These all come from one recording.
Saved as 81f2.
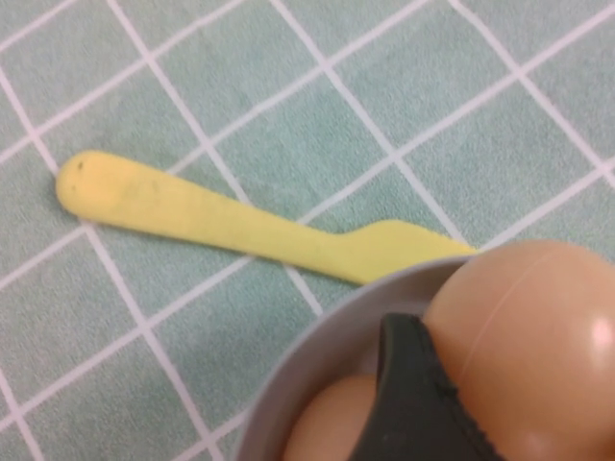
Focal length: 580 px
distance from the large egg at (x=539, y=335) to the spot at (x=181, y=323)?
Around 5.1 inches
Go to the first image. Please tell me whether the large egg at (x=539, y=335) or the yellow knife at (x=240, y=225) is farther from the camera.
The yellow knife
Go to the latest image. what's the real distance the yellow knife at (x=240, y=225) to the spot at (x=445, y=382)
Around 5.1 inches
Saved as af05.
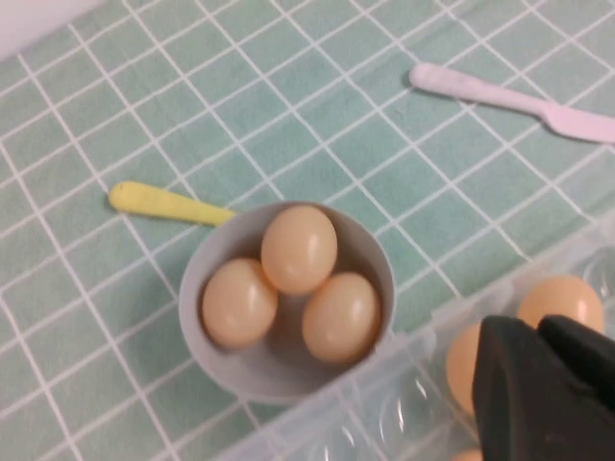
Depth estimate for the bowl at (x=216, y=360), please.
Around 13.2 inches
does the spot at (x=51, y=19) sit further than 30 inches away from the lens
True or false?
False
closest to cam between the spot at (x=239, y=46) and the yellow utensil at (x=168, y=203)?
The yellow utensil at (x=168, y=203)
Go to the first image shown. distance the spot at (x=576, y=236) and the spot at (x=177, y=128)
Around 5.8 inches
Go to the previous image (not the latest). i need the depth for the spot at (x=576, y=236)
Around 7.5 inches
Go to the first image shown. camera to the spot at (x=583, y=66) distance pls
Around 8.2 inches
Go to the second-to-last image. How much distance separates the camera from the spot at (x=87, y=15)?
Around 9.8 inches
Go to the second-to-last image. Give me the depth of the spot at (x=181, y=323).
Around 8.0 inches
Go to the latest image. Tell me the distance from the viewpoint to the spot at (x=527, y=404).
Around 3.1 inches
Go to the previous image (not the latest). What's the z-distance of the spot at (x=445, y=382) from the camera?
Around 3.4 inches
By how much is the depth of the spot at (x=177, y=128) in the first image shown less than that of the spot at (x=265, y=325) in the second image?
4.5 inches
